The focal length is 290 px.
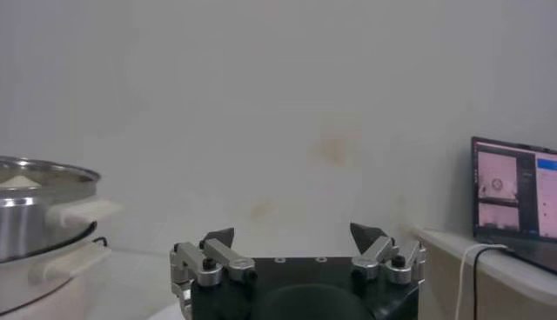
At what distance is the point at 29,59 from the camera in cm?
67.4

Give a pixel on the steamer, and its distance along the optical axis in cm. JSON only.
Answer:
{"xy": [39, 226], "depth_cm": 30.2}

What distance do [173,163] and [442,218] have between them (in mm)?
719

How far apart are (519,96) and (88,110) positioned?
3.680 ft

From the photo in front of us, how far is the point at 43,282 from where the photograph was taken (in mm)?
307

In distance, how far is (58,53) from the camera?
2.231ft

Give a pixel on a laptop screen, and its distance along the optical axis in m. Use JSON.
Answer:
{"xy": [513, 200], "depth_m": 0.711}

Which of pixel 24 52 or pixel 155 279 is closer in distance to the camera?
pixel 155 279

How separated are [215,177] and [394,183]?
46.3 cm

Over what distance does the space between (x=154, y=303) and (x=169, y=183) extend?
291 millimetres

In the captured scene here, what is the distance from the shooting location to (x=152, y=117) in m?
0.704

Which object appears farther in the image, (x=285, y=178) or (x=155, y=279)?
(x=285, y=178)

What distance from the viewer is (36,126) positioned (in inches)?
26.76

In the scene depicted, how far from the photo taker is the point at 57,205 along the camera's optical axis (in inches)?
12.51

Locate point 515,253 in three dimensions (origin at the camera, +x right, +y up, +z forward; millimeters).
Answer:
(470, -176, 567)

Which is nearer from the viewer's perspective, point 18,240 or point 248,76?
point 18,240

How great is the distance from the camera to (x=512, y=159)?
734 millimetres

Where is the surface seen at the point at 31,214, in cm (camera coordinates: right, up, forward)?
(-25.8, -5.1, 29.4)

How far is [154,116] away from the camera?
27.71 inches
